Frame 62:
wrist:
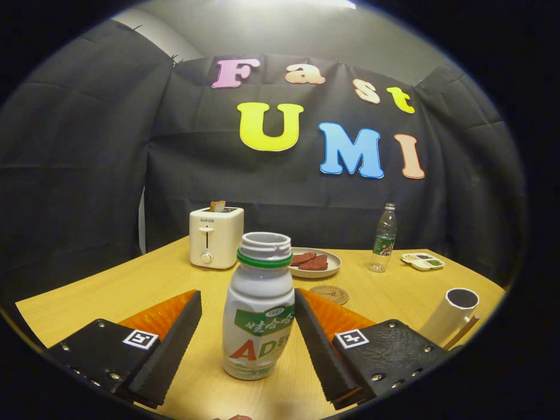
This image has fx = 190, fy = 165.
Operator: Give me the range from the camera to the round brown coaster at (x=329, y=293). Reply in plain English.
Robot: Somewhere near 14in.
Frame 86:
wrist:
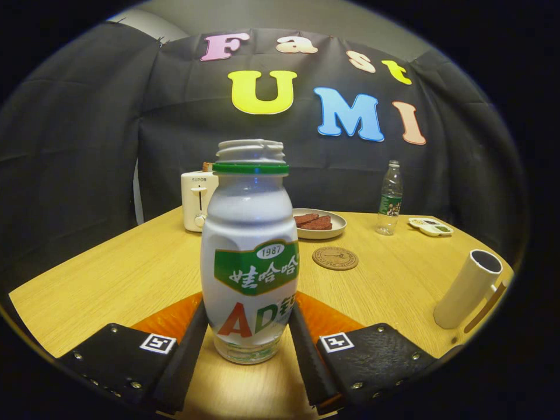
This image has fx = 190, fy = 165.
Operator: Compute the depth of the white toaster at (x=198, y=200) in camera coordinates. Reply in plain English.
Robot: It's roughly 15in from the lens.
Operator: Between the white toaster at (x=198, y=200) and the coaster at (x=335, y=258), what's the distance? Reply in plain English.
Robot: Around 12in.
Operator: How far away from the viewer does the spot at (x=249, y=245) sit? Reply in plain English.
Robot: Approximately 3in.
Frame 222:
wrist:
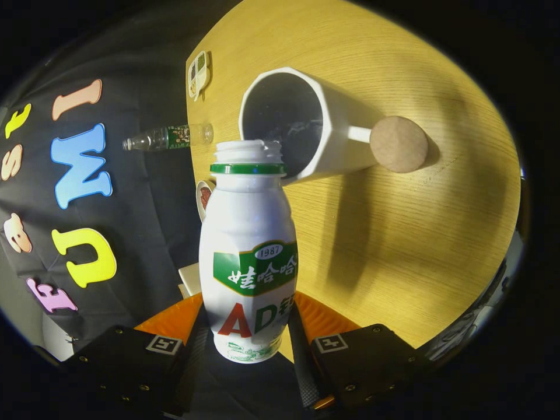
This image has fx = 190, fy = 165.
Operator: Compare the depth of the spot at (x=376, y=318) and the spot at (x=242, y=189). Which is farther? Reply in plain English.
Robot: The spot at (x=376, y=318) lies farther out.
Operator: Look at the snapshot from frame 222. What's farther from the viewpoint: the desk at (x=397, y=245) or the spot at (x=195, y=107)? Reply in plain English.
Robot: The more distant is the spot at (x=195, y=107).
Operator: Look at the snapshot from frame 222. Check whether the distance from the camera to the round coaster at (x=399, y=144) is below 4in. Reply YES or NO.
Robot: YES.
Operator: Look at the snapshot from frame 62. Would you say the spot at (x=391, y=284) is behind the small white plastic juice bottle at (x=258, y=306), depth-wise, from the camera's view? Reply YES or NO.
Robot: YES.
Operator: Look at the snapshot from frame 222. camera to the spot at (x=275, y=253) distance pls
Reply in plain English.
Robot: 3in.
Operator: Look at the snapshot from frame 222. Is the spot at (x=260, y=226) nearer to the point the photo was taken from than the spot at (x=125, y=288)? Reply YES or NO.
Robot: YES.
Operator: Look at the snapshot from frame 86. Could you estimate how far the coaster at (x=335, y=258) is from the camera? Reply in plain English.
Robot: About 13in from the camera.
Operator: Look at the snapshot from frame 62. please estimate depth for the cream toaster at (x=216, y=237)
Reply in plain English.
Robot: I'd estimate 17in.
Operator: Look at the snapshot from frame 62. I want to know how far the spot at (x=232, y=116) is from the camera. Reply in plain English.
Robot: Maybe 30in.
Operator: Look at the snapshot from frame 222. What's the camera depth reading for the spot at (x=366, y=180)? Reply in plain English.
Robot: It's about 7in away.
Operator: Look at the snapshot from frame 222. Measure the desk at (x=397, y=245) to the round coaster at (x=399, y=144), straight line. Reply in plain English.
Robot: I'd say 6in.
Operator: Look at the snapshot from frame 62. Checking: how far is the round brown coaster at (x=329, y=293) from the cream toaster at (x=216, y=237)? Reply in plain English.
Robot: That's roughly 12in.
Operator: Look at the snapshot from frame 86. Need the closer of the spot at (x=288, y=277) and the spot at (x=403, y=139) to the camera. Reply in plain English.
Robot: That's the spot at (x=288, y=277).
